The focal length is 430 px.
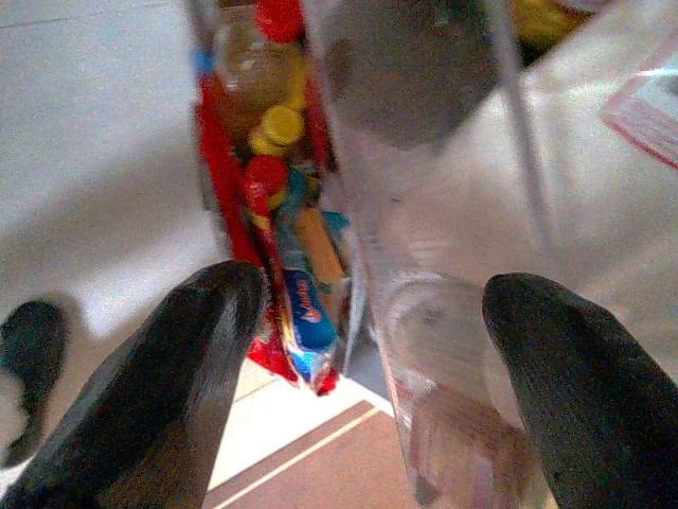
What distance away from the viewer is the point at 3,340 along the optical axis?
0.556 metres

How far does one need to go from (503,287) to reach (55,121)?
0.676m

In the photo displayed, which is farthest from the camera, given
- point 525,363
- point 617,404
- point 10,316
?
point 10,316

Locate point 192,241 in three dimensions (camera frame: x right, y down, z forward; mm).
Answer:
(-219, -12, 639)

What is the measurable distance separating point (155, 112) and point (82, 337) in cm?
33.5

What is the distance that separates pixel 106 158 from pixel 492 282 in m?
0.638

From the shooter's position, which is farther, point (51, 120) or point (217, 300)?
point (51, 120)

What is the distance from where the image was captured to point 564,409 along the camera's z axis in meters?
0.069

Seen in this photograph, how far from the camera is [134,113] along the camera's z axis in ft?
2.034

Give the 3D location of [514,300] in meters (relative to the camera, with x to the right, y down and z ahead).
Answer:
(0.037, 0.011, 0.091)

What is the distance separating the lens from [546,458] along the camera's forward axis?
0.248 ft

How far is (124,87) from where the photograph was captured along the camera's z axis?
616mm

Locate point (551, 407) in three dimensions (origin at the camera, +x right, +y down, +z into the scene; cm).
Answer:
(3.6, 2.7, 7.2)

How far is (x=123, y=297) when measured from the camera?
60.7cm

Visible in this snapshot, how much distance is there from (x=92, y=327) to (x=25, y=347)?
0.078 metres

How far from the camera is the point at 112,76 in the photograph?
2.007 ft

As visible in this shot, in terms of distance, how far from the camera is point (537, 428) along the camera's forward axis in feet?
0.252

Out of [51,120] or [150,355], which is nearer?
[150,355]

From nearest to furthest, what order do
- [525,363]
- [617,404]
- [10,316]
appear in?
[617,404], [525,363], [10,316]

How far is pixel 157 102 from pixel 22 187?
8.37 inches

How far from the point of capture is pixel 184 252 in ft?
2.085

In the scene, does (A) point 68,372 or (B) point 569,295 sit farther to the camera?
(A) point 68,372

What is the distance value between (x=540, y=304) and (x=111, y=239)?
0.635 meters
